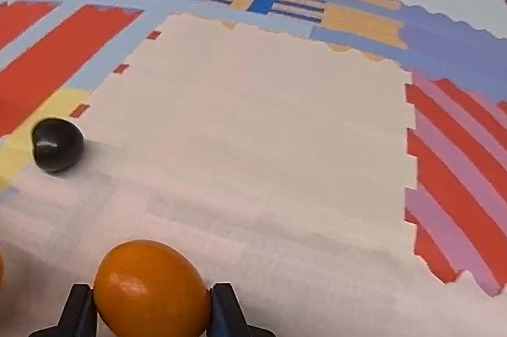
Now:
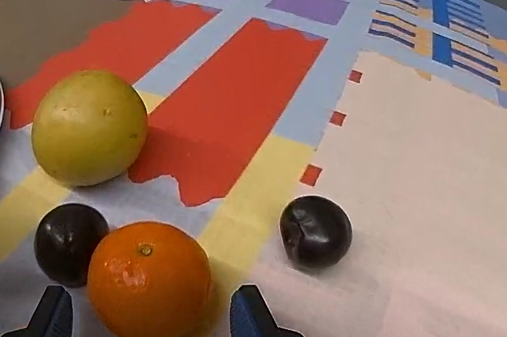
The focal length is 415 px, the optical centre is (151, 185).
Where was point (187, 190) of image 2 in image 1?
out of view
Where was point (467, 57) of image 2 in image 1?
[292, 4]
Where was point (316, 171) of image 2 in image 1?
[84, 107]
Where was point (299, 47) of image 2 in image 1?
[115, 20]
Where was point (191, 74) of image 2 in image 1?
[18, 55]
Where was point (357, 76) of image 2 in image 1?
[156, 35]
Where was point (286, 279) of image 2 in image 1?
[36, 180]
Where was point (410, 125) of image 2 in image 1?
[190, 64]
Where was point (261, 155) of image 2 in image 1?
[47, 103]
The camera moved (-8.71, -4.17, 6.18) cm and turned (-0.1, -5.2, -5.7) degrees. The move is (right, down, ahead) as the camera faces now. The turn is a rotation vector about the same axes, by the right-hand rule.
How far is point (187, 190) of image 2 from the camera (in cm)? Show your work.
In image 1: out of view, so can't triangulate
Estimated depth ≈ 17.7 cm
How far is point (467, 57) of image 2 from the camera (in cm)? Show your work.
In image 1: (292, 4)
Lens distortion: too large to triangulate
Estimated depth ≈ 24.7 cm
